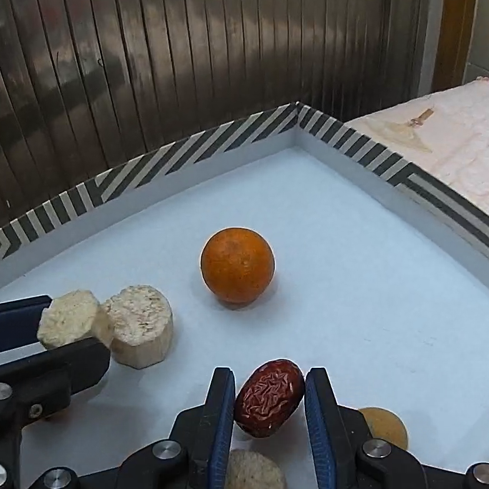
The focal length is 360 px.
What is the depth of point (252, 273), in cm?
15.0
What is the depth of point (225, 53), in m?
0.322
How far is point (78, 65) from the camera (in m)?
0.236
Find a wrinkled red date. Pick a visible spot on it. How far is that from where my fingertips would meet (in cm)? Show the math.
Where the fingertips would meet: pixel (265, 388), depth ≈ 12.9 cm
Wrinkled red date: pixel (269, 395), depth ≈ 11.5 cm
Forward = object depth - fingertip depth = 11.5 - 12.9 = -1.4 cm
Right of the fingertips ≈ 0.1 cm
Down from the fingertips ≈ -0.2 cm
Total distance = sqrt(forward^2 + right^2 + down^2) = sqrt((-1.4)^2 + 0.1^2 + (-0.2)^2) = 1.4 cm
